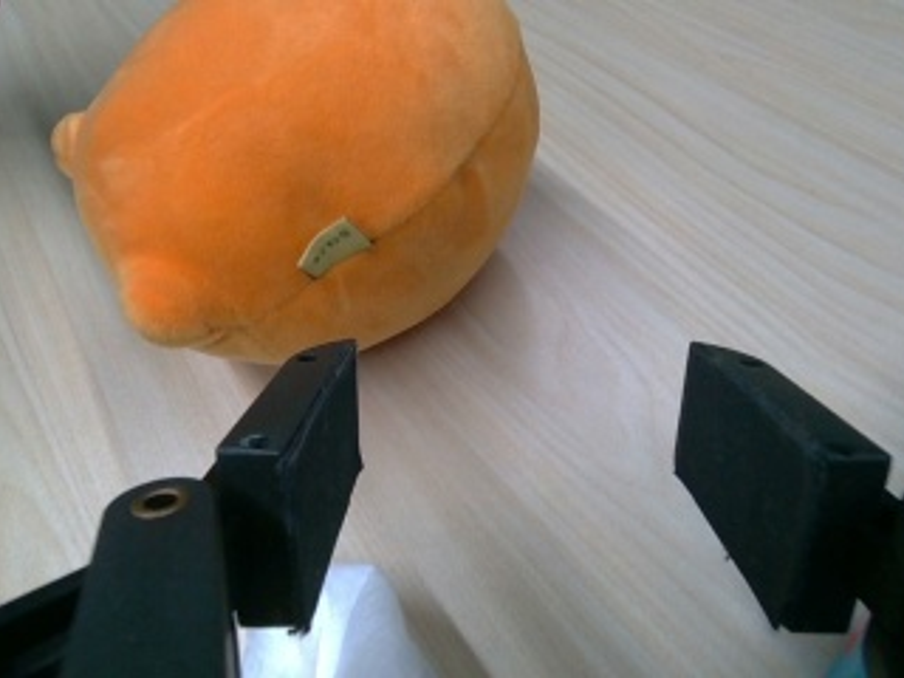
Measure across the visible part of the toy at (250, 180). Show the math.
Physical size: about 12.2 cm
Endpoints: (74, 180), (524, 180)
Size in pixels = 524 - 74 = 450 px
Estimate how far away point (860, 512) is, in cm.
6.9
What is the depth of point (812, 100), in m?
0.28
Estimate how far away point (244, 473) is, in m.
0.07
